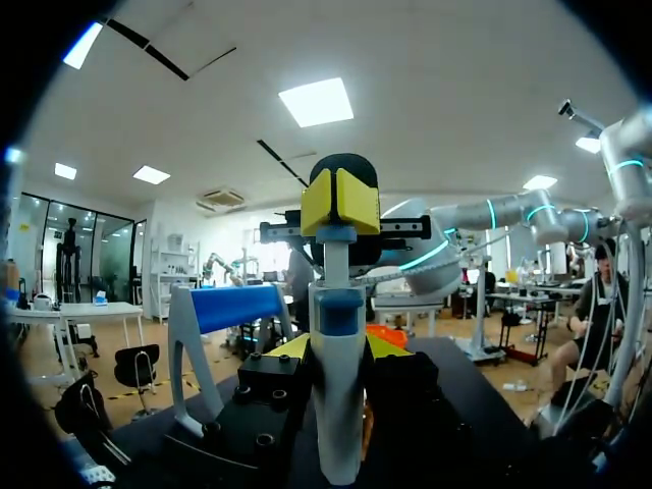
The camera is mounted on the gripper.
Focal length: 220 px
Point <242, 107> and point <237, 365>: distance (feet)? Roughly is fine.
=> 9 feet
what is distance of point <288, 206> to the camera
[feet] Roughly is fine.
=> 15 feet
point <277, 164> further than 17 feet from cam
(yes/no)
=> no
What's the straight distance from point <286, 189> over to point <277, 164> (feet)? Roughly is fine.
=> 3 feet
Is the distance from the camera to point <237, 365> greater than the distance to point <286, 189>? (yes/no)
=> no
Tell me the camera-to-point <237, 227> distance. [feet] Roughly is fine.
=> 20 feet
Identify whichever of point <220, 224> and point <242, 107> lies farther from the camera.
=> point <220, 224>
